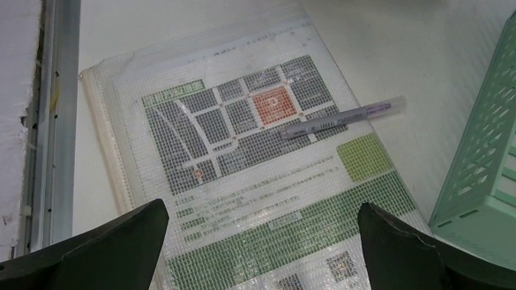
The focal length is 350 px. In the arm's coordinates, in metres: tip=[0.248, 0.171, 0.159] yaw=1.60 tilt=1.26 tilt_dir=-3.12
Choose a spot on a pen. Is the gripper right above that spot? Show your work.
Pen: at (394, 105)
Where the gripper would land: (263, 256)
Error right in the image ≈ 0.120 m
Error up in the image ≈ 0.139 m
Image right, in the arm's axes = (cos(yaw), sin(yaw)) = (cos(1.60), sin(1.60)) = (-0.029, 1.000)
Image up, in the arm's axes = (-sin(yaw), cos(yaw)) = (-1.000, -0.029)
Move = error right * image right + error up * image up = 0.120 * (-0.029, 1.000) + 0.139 * (-1.000, -0.029) = (-0.142, 0.116) m
New position = tip + move = (0.248, 0.171) + (-0.142, 0.116) = (0.106, 0.287) m
Distance to move = sqrt((-0.142)^2 + 0.116^2) = 0.183 m
Lined up (within 0.02 m)? 0.183 >= 0.02, so no
